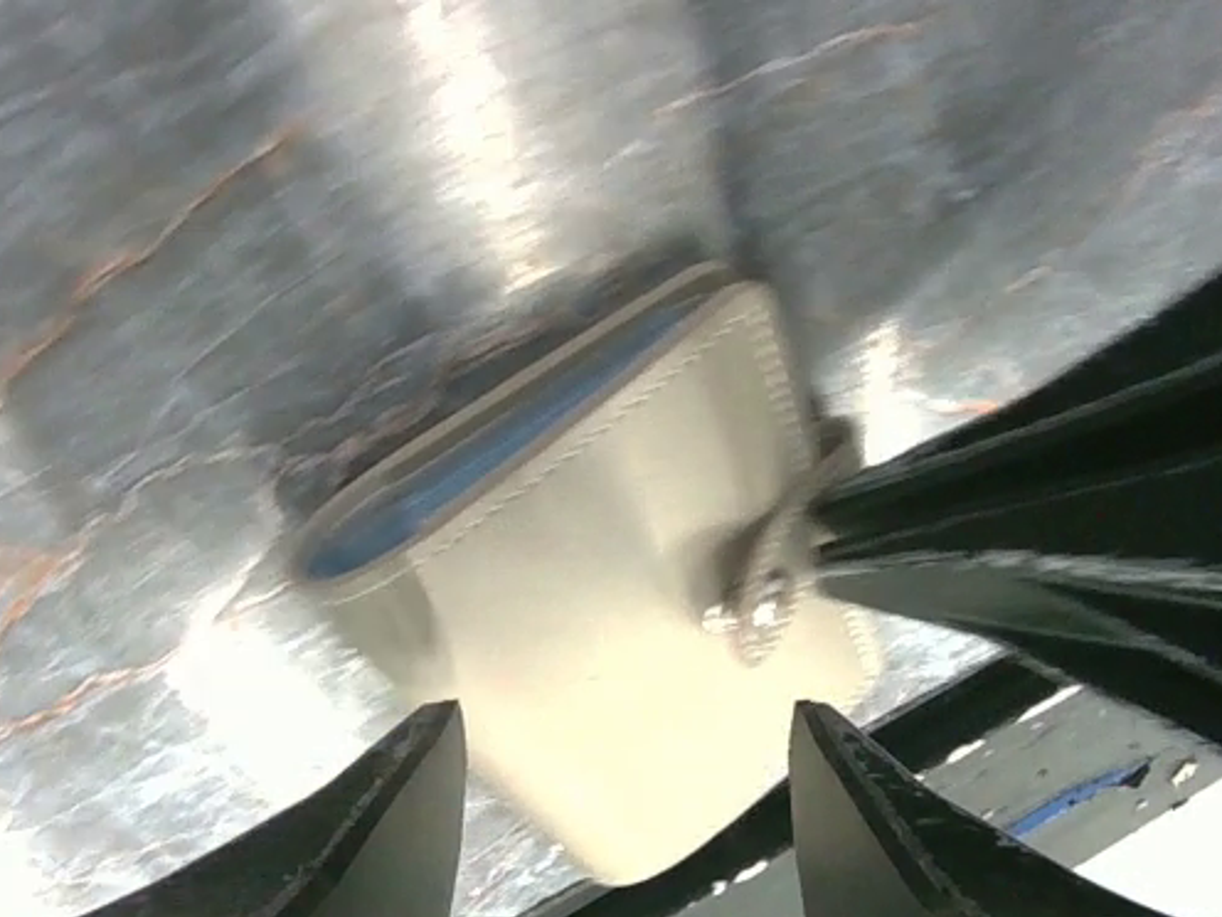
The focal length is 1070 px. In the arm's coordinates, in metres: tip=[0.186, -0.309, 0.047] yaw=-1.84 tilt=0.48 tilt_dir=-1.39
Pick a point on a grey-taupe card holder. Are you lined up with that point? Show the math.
Grey-taupe card holder: at (533, 565)
Spot straight below the gripper: (562, 629)
Gap right in the image ~ -0.003 m
Gap up in the image ~ 0.013 m
Image right, in the arm's axes = (cos(yaw), sin(yaw)) = (cos(-1.84), sin(-1.84)) = (-0.266, -0.964)
Image up, in the arm's axes = (-sin(yaw), cos(yaw)) = (0.964, -0.266)
Move = gap right * image right + gap up * image up = -0.003 * (-0.266, -0.964) + 0.013 * (0.964, -0.266) = (0.013, -0.001) m
Goal = tip + move = (0.186, -0.309) + (0.013, -0.001) = (0.199, -0.310) m
Length of the move = sqrt(0.013**2 + (-0.001)**2) = 0.013 m
Lined up (within 0.02 m)? 0.013 < 0.02, so yes
